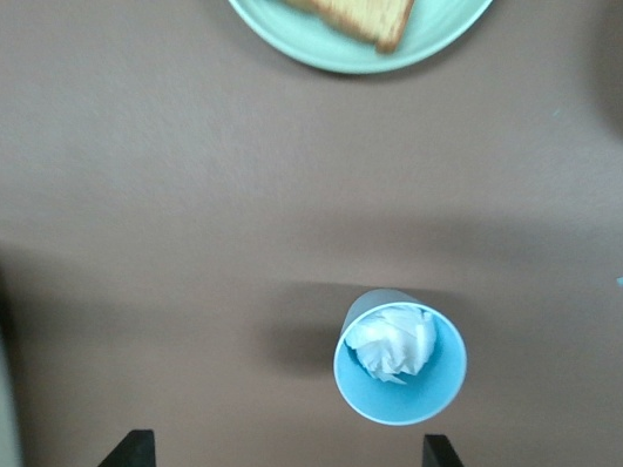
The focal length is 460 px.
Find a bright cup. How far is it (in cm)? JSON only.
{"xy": [383, 401], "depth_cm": 29.7}
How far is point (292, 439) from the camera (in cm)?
37.0
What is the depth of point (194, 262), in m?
0.338
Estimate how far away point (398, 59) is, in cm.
29.0
